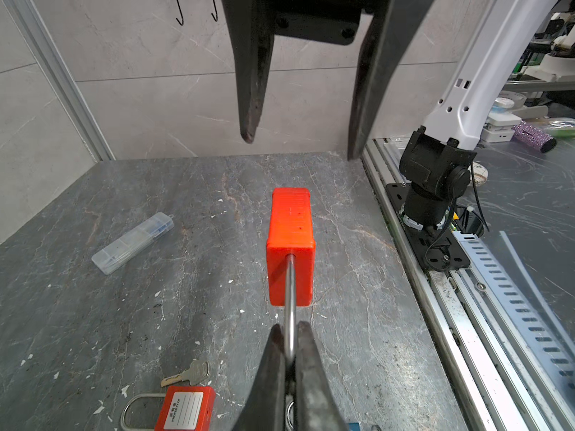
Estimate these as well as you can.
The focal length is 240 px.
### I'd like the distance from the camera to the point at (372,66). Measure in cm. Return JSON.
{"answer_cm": 9.6}

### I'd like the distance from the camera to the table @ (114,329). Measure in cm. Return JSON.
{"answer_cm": 32.6}

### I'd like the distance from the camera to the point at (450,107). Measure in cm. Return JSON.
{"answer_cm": 30.2}

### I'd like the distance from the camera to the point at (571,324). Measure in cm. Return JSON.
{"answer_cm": 28.8}

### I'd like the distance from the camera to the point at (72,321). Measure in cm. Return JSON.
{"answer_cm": 33.7}

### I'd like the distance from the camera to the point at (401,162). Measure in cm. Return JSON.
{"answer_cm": 35.9}

